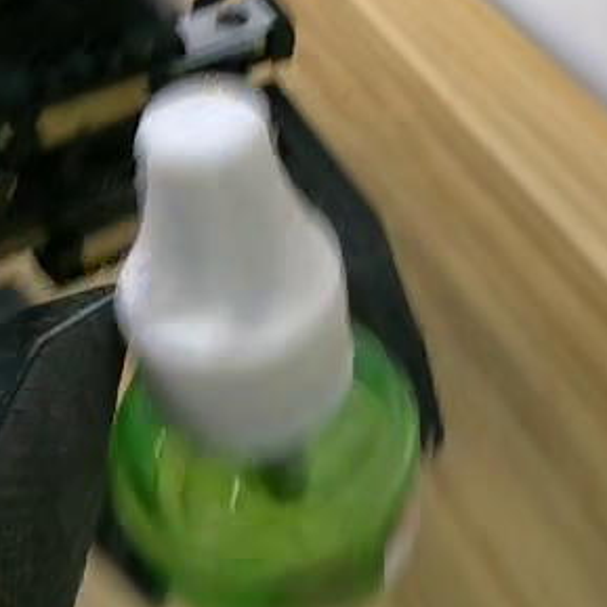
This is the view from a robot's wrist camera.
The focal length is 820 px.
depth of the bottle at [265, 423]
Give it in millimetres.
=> The camera is 91 mm from the bottle at [265, 423].
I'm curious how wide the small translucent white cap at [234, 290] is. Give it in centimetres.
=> I'd put it at 2.5 cm.
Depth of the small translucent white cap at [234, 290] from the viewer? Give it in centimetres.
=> 8.3 cm.
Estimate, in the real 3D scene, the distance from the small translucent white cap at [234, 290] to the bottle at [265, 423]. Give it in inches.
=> About 0.7 in apart.
